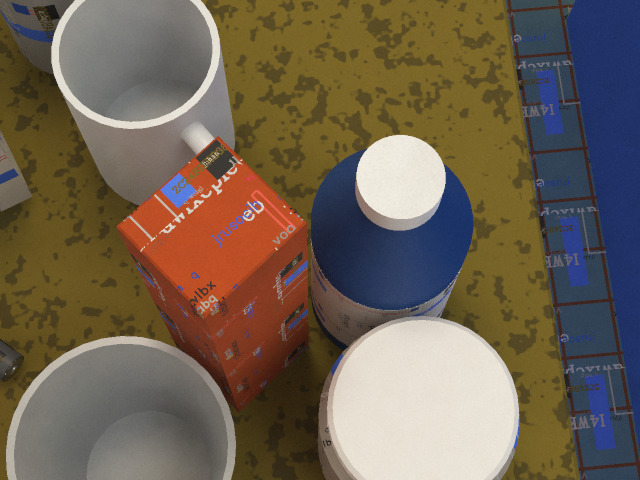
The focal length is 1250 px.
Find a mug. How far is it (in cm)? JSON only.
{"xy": [142, 83], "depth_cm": 60.1}
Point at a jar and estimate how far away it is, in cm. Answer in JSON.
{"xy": [418, 406], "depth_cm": 46.0}
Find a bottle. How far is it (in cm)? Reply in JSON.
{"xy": [386, 238], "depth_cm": 43.7}
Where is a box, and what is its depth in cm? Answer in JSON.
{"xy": [225, 270], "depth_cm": 38.4}
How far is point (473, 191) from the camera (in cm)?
59.0
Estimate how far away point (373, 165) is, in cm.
42.1
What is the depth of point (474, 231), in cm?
58.5
